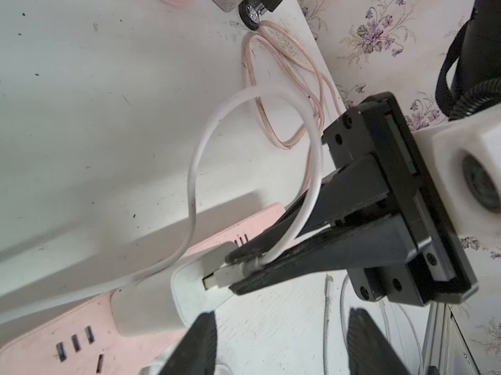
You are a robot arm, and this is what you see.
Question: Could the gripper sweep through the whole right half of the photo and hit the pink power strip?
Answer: No

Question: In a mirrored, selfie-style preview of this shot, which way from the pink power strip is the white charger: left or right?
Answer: Left

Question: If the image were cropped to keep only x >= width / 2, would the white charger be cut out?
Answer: Yes

